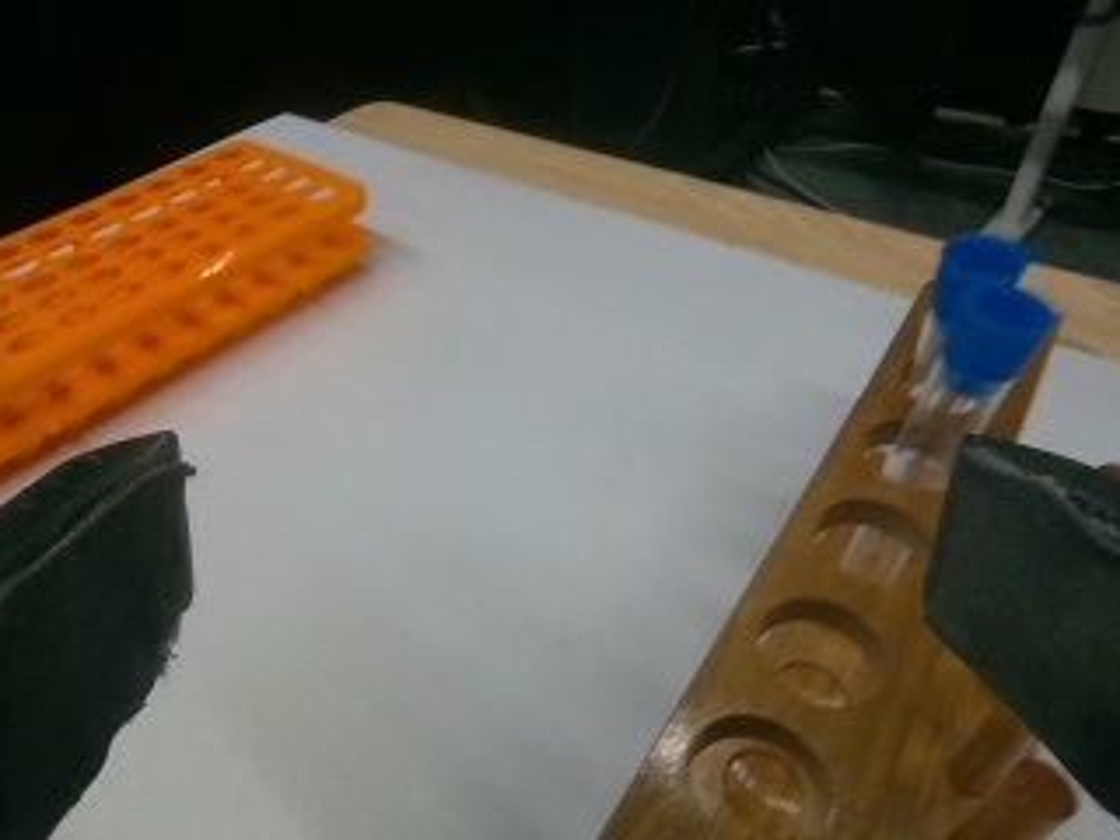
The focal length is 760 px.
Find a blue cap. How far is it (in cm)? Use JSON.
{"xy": [981, 257], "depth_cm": 16.1}
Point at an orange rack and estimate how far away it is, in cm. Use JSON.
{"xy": [75, 309], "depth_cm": 33.4}
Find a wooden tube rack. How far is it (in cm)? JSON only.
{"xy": [838, 736], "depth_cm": 12.9}
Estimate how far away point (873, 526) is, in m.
0.163
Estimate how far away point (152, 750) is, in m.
0.229
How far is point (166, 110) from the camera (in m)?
1.185
